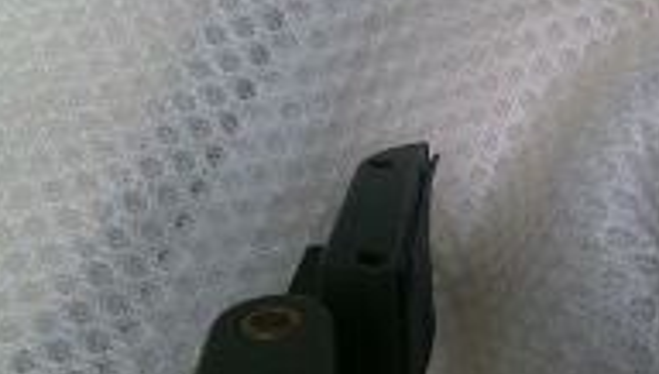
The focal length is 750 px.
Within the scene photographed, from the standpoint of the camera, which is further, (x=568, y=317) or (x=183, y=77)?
(x=183, y=77)

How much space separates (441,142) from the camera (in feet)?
0.337

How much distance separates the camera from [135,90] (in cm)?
11.2

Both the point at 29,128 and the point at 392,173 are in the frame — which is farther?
the point at 29,128

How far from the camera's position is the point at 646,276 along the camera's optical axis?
7.6cm

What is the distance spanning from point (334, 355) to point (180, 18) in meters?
0.064

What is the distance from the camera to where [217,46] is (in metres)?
0.110

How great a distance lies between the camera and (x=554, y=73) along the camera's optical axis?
0.098 meters

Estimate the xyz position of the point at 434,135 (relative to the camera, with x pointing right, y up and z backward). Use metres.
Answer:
(0.015, 0.007, -0.103)

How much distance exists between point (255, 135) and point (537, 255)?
0.043 m

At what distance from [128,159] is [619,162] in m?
0.066

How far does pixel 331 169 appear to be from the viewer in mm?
106

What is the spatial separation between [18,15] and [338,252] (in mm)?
69

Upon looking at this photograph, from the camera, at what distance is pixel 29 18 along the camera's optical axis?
4.62 inches

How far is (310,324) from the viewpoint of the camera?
69 millimetres

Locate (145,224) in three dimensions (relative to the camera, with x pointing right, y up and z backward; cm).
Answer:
(-2.4, -0.5, -10.7)

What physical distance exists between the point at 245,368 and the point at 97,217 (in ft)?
0.166

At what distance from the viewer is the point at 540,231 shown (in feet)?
0.288

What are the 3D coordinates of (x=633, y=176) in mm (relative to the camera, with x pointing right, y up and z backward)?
(35, 1, -81)
